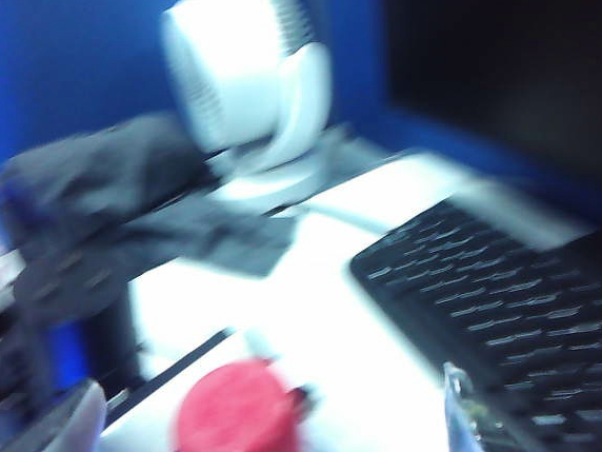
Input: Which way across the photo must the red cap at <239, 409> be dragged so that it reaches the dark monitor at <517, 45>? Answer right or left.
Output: Right
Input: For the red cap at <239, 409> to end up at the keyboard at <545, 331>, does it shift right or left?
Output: Right
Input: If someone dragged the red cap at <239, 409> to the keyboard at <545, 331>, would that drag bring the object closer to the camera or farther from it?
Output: Farther
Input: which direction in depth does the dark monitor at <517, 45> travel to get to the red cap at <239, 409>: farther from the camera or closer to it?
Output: Closer
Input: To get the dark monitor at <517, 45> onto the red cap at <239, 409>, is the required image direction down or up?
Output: Down
